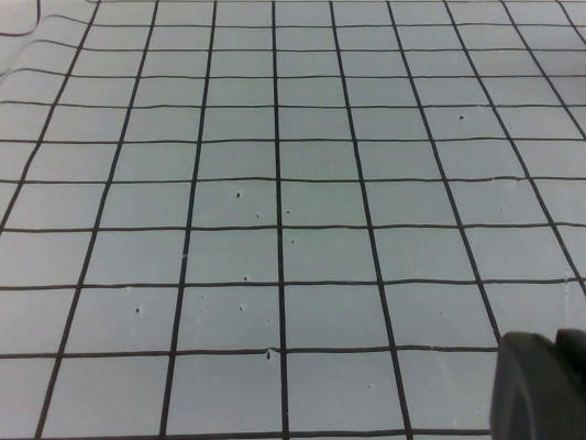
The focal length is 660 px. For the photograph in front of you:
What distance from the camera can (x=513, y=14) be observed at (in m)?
0.712

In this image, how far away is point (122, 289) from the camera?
40.5 centimetres

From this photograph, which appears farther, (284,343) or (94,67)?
(94,67)

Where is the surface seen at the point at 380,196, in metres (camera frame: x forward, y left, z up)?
(0.479, -0.063, 0.017)

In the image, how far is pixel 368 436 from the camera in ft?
1.106

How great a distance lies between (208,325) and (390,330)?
10.6cm

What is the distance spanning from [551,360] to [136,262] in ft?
1.155

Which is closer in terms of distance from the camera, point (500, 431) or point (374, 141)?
point (500, 431)

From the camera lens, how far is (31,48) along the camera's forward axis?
0.632m

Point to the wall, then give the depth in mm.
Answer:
[4,39], 646 mm

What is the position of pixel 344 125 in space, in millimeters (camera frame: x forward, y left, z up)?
(547, -43, 78)

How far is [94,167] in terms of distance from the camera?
1.625 ft

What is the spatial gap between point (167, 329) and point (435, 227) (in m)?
0.194

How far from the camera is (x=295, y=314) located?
0.394 meters

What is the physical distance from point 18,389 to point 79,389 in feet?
0.104

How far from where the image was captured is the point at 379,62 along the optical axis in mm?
631

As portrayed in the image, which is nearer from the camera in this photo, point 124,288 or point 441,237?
point 124,288

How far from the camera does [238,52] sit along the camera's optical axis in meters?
0.639
